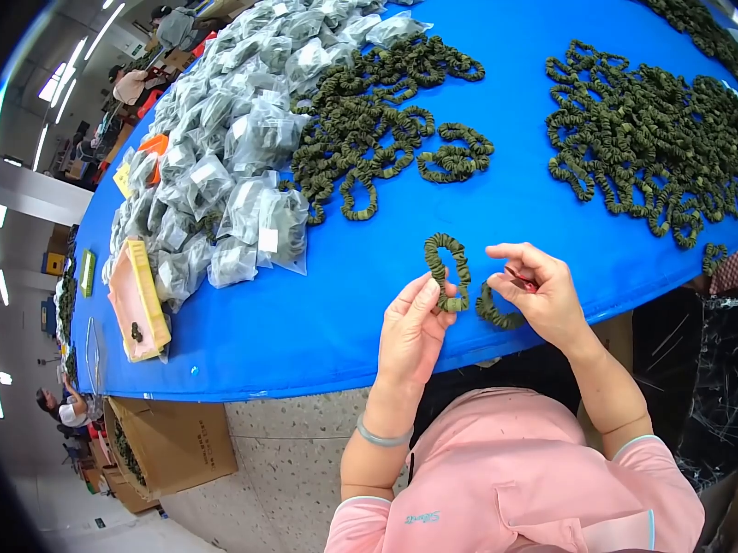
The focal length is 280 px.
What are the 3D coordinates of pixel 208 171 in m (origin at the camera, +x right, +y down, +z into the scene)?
(-0.311, -0.199, 0.450)

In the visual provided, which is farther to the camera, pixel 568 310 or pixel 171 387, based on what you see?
pixel 171 387

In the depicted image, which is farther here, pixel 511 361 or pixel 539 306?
pixel 511 361

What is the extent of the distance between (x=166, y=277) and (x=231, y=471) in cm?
160.7

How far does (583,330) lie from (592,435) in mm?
296

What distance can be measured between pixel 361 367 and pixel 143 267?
505mm

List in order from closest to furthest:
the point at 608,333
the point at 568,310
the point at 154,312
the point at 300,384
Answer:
the point at 568,310 → the point at 300,384 → the point at 154,312 → the point at 608,333

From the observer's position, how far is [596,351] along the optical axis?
0.21 m

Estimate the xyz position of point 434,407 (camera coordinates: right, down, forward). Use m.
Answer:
(0.117, 0.241, 0.469)

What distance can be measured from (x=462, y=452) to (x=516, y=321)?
0.561ft

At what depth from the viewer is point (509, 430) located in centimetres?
30.1

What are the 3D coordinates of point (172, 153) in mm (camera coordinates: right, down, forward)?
(-441, -269, 470)

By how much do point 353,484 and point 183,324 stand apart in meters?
0.50

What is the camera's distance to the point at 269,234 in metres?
0.41

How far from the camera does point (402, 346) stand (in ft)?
0.87

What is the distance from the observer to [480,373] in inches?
19.68

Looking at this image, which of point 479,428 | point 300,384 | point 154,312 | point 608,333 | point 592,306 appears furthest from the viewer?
point 608,333

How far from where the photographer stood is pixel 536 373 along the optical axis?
1.435 feet

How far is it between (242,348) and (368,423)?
0.27 m

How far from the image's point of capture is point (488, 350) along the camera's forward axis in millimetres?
323

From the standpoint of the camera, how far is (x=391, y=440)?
0.30 m

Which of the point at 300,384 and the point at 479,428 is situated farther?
the point at 300,384

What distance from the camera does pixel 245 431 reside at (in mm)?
1395
